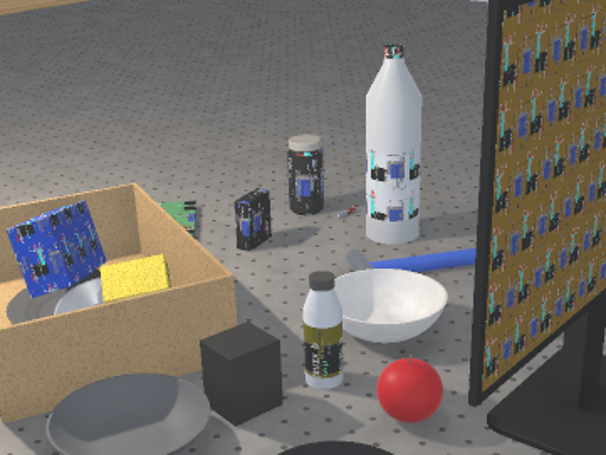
Camera-wise, the sponge at (135, 277) or point (54, 109), which is closer? Answer in a sentence.

In the comparison between the sponge at (135, 277) and point (54, 109), the closer to the camera is the sponge at (135, 277).

I'm wondering how far the box at (56, 249) is from point (197, 323). Answer in a sentence.

The Euclidean distance from point (197, 323) to the box at (56, 249) measures 0.24 m.

Of point (348, 83) and the bowl at (388, 304), which lies nearer to the camera? Answer in a sentence.

Between point (348, 83) and the bowl at (388, 304), the lens is nearest to the bowl at (388, 304).

how far is the sponge at (135, 277) from point (125, 156) in real life
Tell me briefly.

Point (125, 156) and the sponge at (135, 277) are 0.80 m apart.

what is distance of the box at (56, 249) to the camera
Answer in a sentence.

The z-distance from the camera to the box at (56, 249) is 1.26 m.

Compute the depth of point (574, 202) in camera coordinates. Tell me briefly.

Point (574, 202) has a depth from the camera of 0.89 m.

Out of point (197, 323) and point (266, 224), which one is the farther away? Answer in a sentence.

Comparing point (197, 323) with point (266, 224), the object at greater depth is point (266, 224).

Please tell me the depth of point (125, 156) as seen from the camera. Tell me briefly.

The z-distance from the camera to point (125, 156) is 2.02 m.

